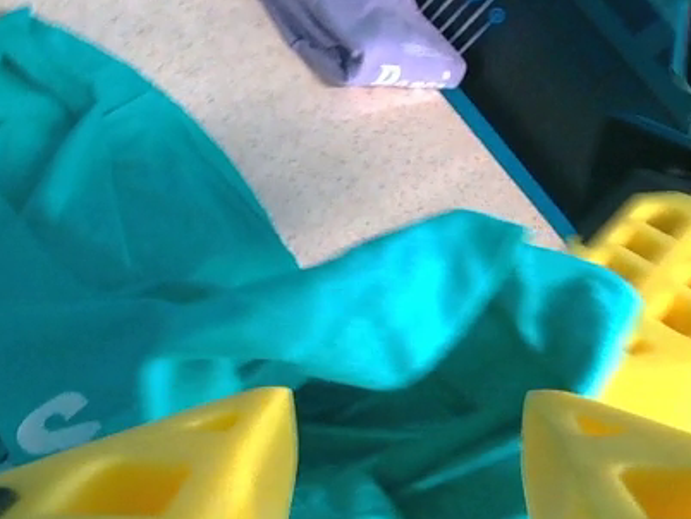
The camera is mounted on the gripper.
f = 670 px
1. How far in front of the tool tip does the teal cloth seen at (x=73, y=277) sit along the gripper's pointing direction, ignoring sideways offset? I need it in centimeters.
around 22.5 cm
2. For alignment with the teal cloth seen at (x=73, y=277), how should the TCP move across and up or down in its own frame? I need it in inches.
7.1 in to the left / 5.4 in down
